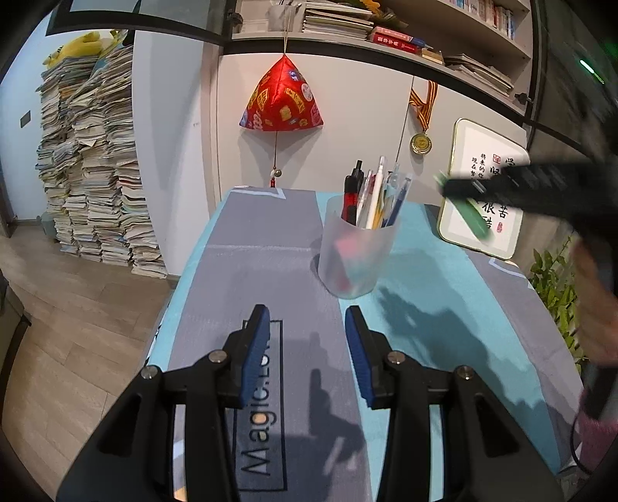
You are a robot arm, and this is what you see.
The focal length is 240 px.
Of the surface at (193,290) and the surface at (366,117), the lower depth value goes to the surface at (193,290).
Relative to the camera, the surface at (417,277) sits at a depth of 11.8 inches.
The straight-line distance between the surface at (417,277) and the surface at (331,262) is 5.5 inches.
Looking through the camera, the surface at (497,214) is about 13.6 inches away.
